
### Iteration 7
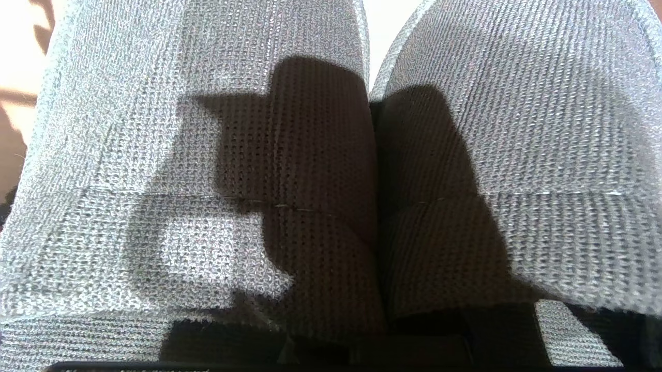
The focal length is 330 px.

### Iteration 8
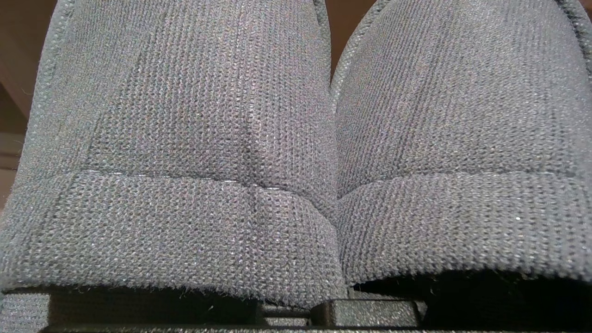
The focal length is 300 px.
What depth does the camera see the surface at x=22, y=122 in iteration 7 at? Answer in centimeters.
~43.0cm
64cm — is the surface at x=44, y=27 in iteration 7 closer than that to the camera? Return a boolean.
True
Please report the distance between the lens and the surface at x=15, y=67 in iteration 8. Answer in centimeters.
~63.5cm
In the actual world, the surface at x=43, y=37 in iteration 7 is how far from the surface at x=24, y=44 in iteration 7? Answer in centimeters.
~2.6cm
